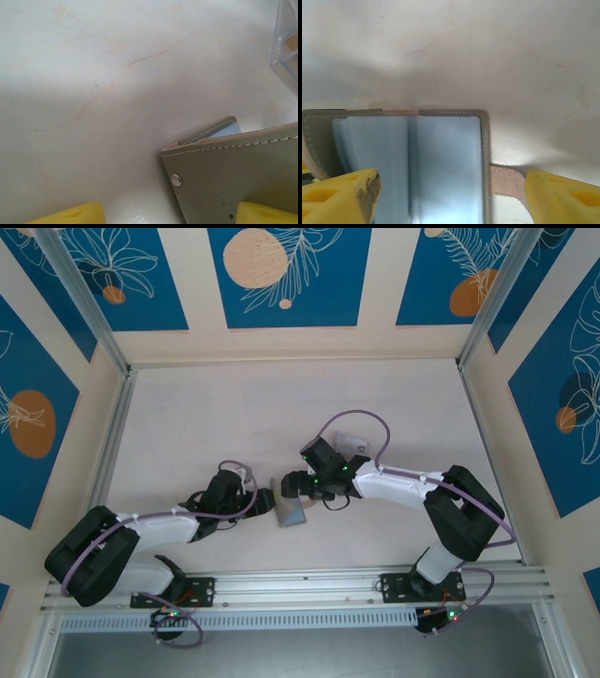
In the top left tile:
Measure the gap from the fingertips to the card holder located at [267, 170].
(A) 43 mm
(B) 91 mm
(A) 43 mm
